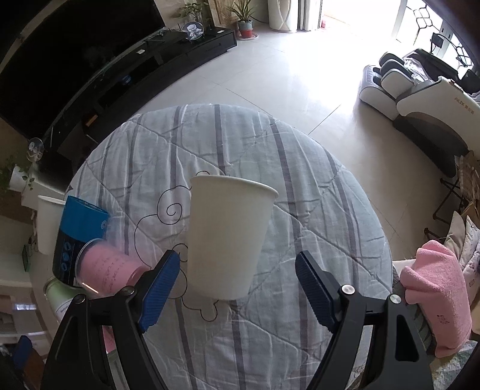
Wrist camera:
Prompt: need width of the white paper cup at [230, 210]
Measure in metres.
Response: 0.058 m

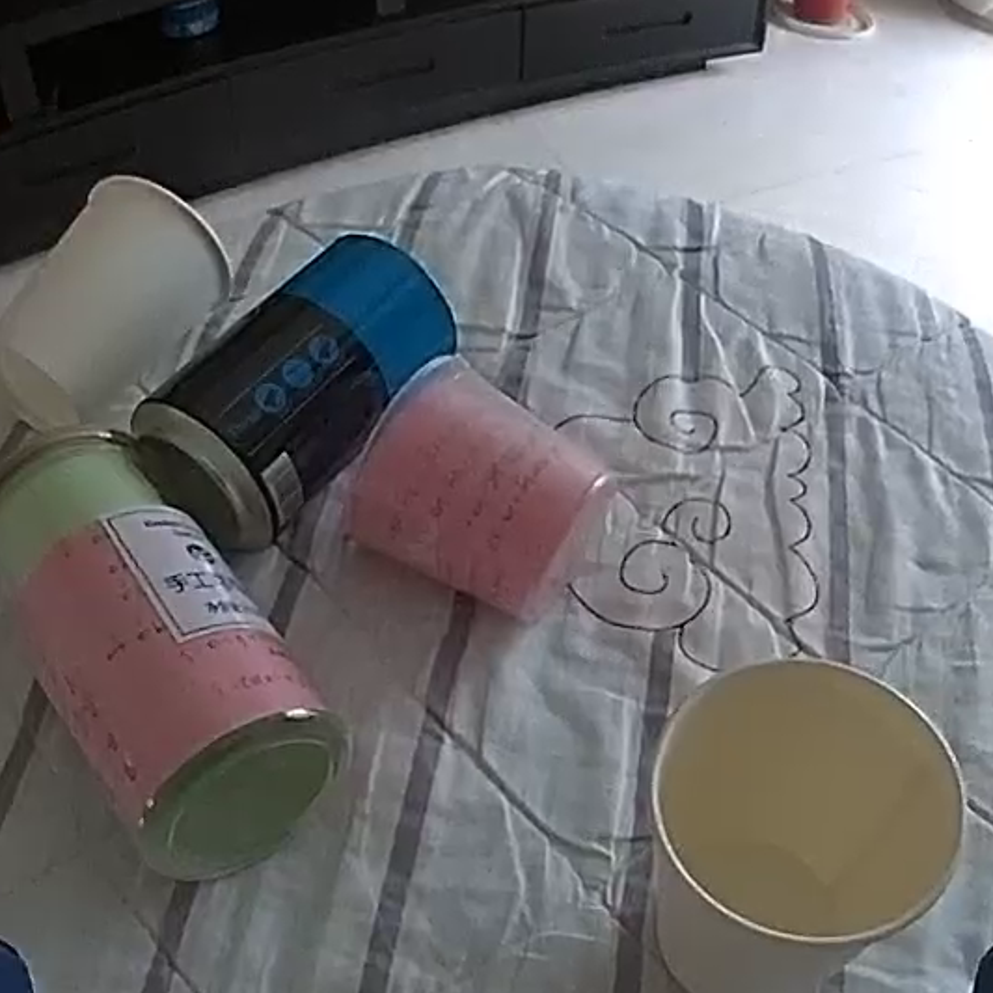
Prompt: need width of the pink cup at [483, 498]
Measure in metres.
Response: 0.074 m

